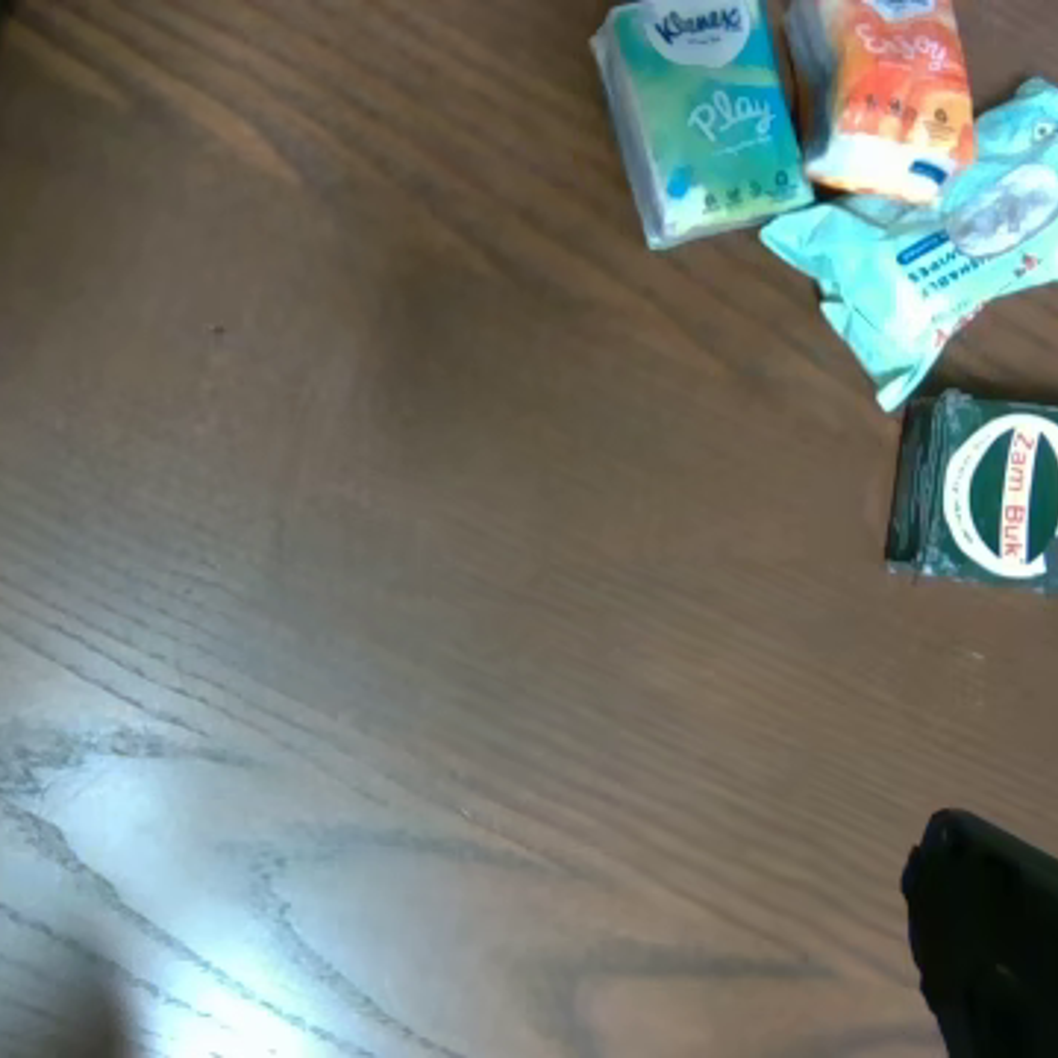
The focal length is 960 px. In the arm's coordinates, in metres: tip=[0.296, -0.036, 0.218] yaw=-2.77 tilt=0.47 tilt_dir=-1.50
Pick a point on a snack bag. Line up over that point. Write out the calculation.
Snack bag: pixel (880, 57)
Spot straight below the gripper: (336, 623)
Gap right in the image: about 0.161 m
Gap up in the image: about 0.178 m
Image right, in the arm's axes = (cos(yaw), sin(yaw)) = (cos(-2.77), sin(-2.77)) = (-0.932, -0.363)
Image up, in the arm's axes = (-sin(yaw), cos(yaw)) = (0.363, -0.932)
Move = gap right * image right + gap up * image up = 0.161 * (-0.932, -0.363) + 0.178 * (0.363, -0.932) = (-0.085, -0.224) m
Target = tip + move = (0.296, -0.036) + (-0.085, -0.224) = (0.211, -0.260) m
Distance to move = sqrt((-0.085)^2 + (-0.224)^2) = 0.240 m
Lined up before the move (within 0.02 m)? 0.240 >= 0.02, so no
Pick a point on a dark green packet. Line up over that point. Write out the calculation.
Dark green packet: pixel (997, 465)
Spot straight below the gripper: (336, 623)
Gap right in the image: about 0.221 m
Gap up in the image: about 0.055 m
Image right, in the arm's axes = (cos(yaw), sin(yaw)) = (cos(-2.77), sin(-2.77)) = (-0.932, -0.363)
Image up, in the arm's axes = (-sin(yaw), cos(yaw)) = (0.363, -0.932)
Move = gap right * image right + gap up * image up = 0.221 * (-0.932, -0.363) + 0.055 * (0.363, -0.932) = (-0.186, -0.131) m
Target = tip + move = (0.296, -0.036) + (-0.186, -0.131) = (0.110, -0.167) m
Distance to move = sqrt((-0.186)^2 + (-0.131)^2) = 0.228 m
Lined up before the move (within 0.02 m)? 0.228 >= 0.02, so no
